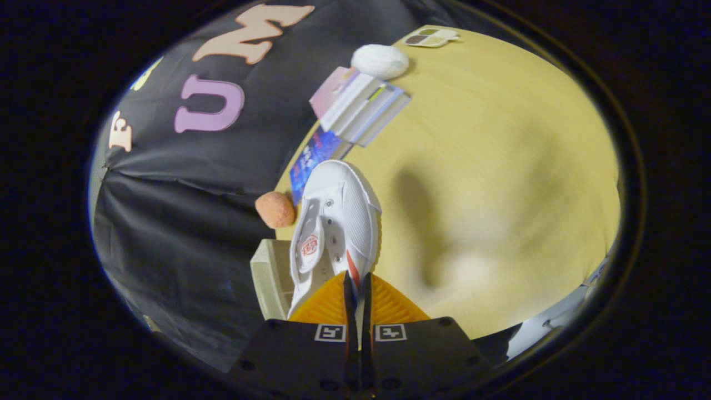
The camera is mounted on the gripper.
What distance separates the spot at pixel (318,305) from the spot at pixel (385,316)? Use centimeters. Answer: 4.1 cm
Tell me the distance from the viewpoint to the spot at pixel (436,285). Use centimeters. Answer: Estimated at 24.8 cm.
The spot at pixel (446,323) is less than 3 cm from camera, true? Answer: No
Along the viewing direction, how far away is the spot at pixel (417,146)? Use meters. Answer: Approximately 0.293 m.
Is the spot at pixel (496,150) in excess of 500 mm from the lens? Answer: No
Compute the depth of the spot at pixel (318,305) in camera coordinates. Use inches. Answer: Its depth is about 3.7 in.
